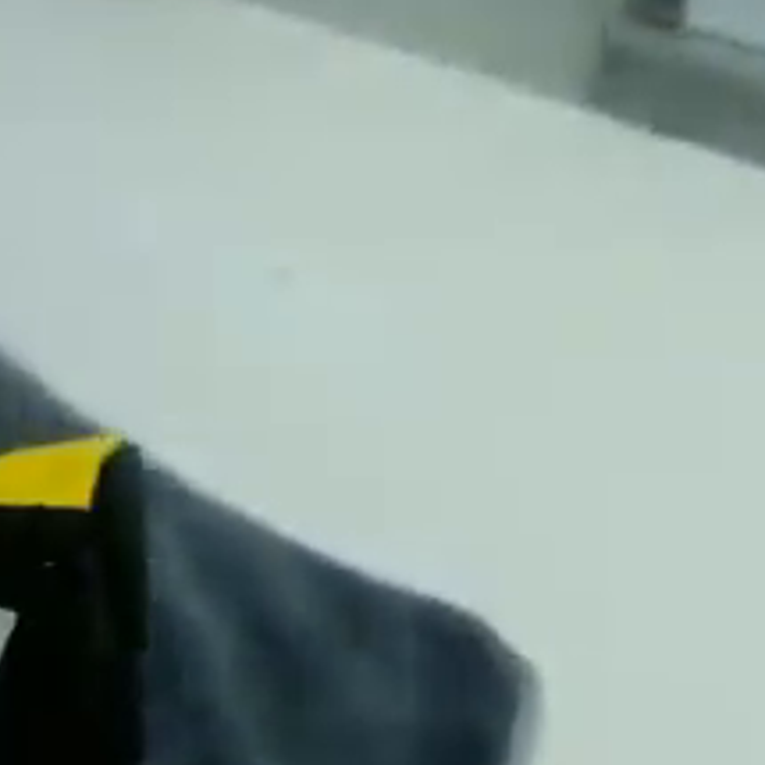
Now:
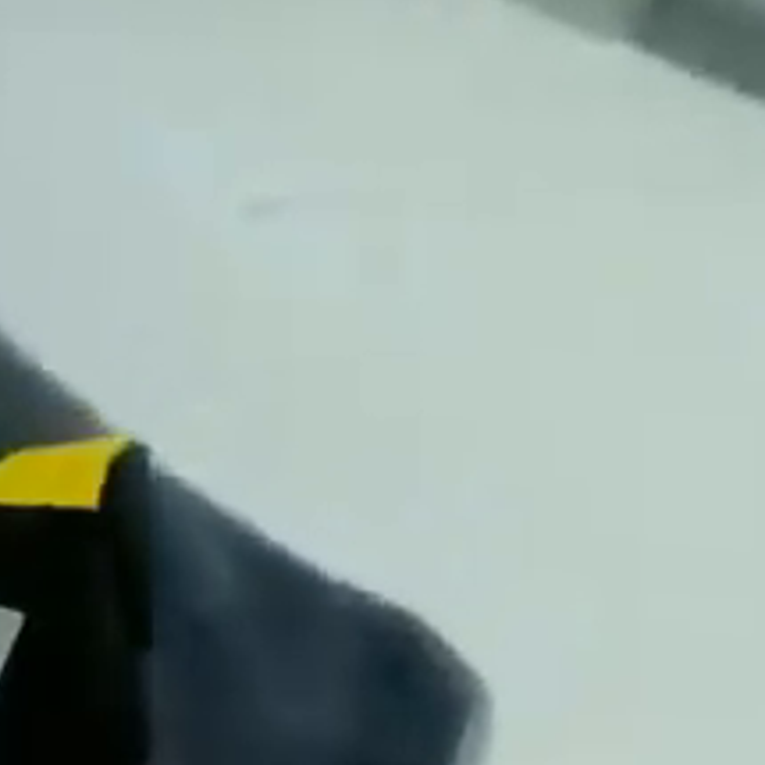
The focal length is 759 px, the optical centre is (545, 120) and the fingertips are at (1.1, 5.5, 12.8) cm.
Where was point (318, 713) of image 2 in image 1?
[398, 704]
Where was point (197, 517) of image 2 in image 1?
[263, 542]
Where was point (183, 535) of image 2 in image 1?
[246, 552]
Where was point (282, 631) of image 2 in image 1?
[355, 635]
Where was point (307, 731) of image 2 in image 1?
[391, 720]
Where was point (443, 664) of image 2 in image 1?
[501, 658]
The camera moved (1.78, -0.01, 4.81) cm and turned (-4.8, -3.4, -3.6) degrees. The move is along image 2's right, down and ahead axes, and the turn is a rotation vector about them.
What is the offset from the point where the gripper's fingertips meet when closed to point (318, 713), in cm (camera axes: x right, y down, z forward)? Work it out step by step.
In image 1: (398, 704)
Lens distortion: too large to triangulate
Depth ≈ 16.6 cm
Right of the camera ≈ -6.7 cm
Down from the camera ≈ 17.6 cm
Offset = (right, down, depth) - fingertips = (-6.7, 17.6, 16.6) - (1.1, 5.5, 12.8) = (-7.8, 12.1, 3.8) cm
Is that point where the fingertips would close? no
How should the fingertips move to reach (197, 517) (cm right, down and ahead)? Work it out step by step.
In image 1: (263, 542)
Lens distortion: too large to triangulate
Depth ≈ 21.4 cm
Right of the camera ≈ -11.9 cm
Down from the camera ≈ 13.6 cm
Offset = (right, down, depth) - fingertips = (-11.9, 13.6, 21.4) - (1.1, 5.5, 12.8) = (-13.0, 8.1, 8.6) cm
Is that point where the fingertips would close? no
